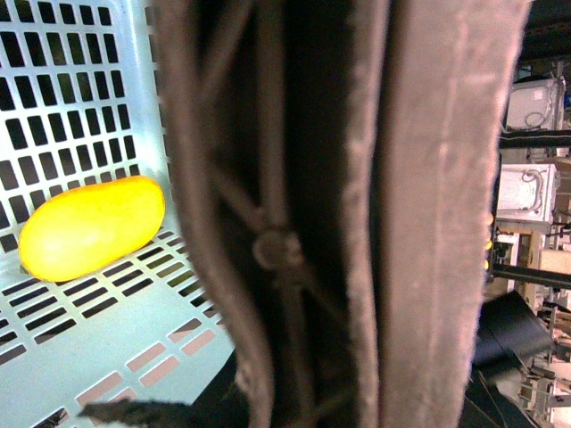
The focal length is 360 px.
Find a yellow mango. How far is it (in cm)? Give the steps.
Position in the image: (90, 227)
Opposite edges: (75, 188), (107, 265)
Size in pixels = √((107 - 75)² + (265 - 188)²) = 83 px
Real size ≈ 6.4 cm
Distance = focal length · real size / size in pixels = 360 · 6.4 / 83 = 27.8 cm
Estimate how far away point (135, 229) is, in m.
0.286
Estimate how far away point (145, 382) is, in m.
0.207
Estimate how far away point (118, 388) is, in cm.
20.1
